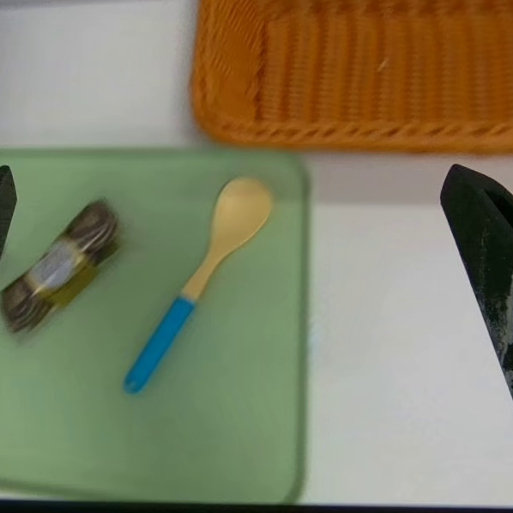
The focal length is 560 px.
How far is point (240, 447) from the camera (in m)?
0.376
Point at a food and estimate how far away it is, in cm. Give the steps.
Position in the image: (62, 265)
Opposite edges: (7, 325), (116, 215)
Size in pixels = √((116 − 7)² + (325 − 215)²) = 155 px
Actual size ≈ 11.4 cm
Depth = focal length × actual size ÷ size in pixels = 560 × 11.4 ÷ 155 = 41.2 cm
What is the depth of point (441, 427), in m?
0.357
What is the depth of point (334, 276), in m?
0.407
